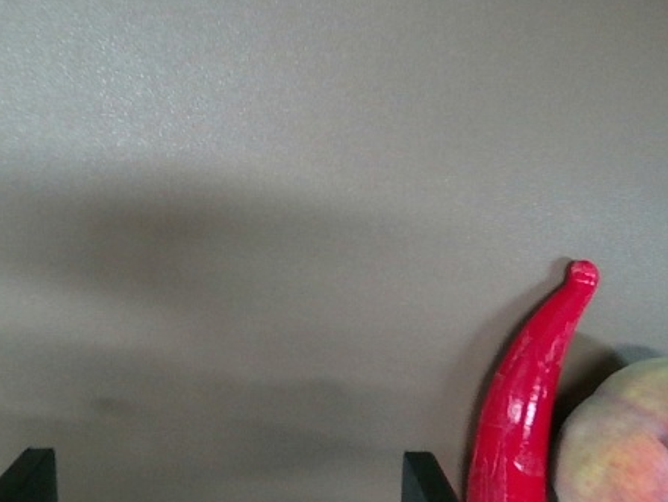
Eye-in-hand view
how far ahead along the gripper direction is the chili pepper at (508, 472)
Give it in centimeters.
Roughly 4.3 cm.
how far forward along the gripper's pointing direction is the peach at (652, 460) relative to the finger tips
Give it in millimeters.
Looks like 18 mm.
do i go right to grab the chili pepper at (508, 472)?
yes
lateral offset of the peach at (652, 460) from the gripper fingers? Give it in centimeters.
13.1 cm right or so.
